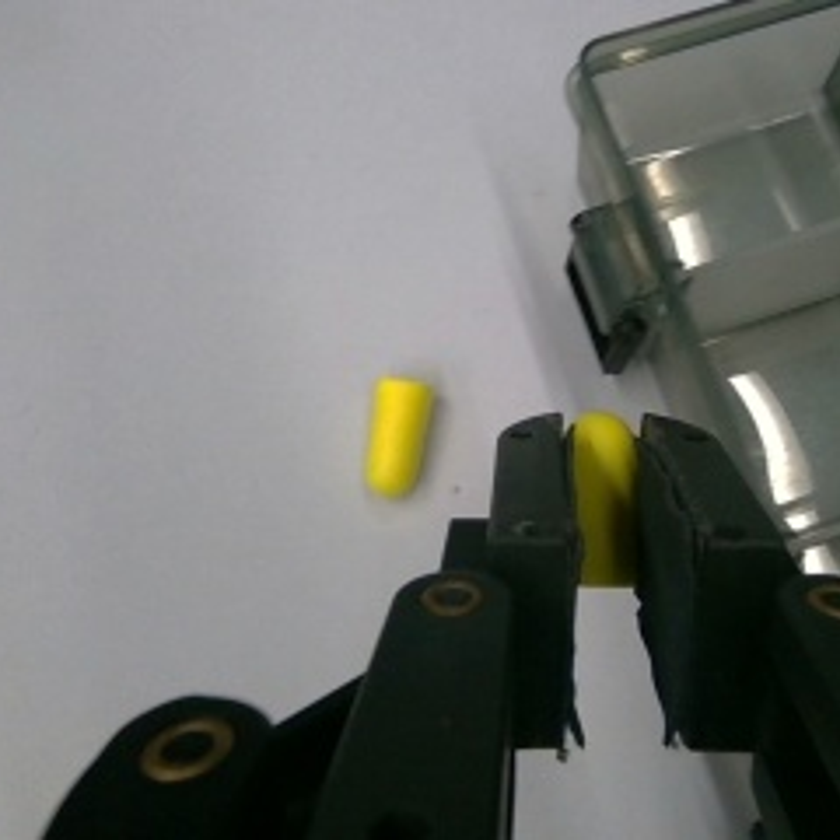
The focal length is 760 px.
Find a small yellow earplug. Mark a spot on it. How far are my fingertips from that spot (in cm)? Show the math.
Where the fingertips would meet: pixel (583, 464), depth ≈ 11.2 cm
Small yellow earplug: pixel (600, 505), depth ≈ 9.0 cm
Forward = object depth − fingertip depth = 9.0 − 11.2 = -2.2 cm
Right of the fingertips ≈ 0.0 cm
Down from the fingertips ≈ 0.4 cm
Distance = √(forward² + right² + down²) = √((-2.2)² + 0.0² + 0.4²) = 2.2 cm
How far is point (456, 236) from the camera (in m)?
0.180
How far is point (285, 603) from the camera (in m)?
0.160
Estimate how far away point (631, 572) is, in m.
0.090
